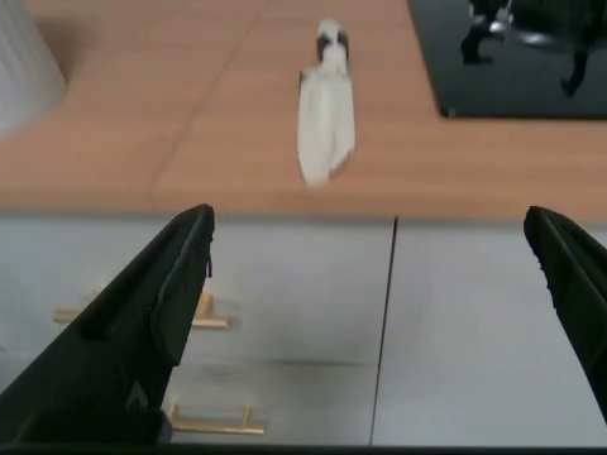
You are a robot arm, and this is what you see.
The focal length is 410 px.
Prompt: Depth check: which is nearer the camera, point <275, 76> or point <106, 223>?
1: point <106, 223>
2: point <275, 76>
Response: 1

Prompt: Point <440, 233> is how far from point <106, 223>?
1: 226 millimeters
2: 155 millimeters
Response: 1

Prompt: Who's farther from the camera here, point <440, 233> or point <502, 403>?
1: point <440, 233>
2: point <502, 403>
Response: 2

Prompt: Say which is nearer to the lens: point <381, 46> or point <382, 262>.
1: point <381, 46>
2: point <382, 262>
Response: 2

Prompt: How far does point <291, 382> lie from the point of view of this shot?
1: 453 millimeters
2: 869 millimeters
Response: 1

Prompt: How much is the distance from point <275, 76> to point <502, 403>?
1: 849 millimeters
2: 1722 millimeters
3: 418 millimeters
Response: 3

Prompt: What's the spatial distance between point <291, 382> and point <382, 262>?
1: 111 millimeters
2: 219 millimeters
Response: 2

